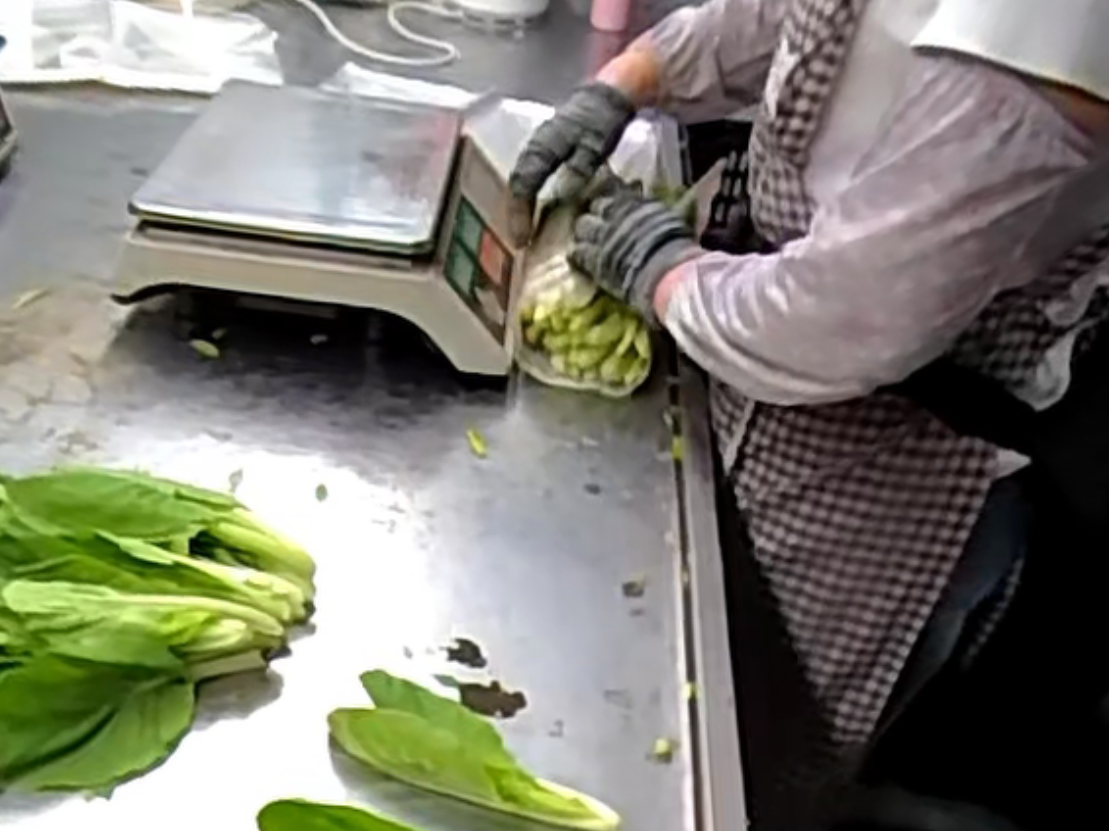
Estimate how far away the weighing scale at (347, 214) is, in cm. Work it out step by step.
Endpoints: (118, 258), (520, 258)
Actual size ≈ 35.1 cm
Size in the image = 520 - 118 = 402 px
Focal length ≈ 1280 px
Distance = focal length · actual size / size in the image = 1280 · 35.1 / 402 = 111.8 cm
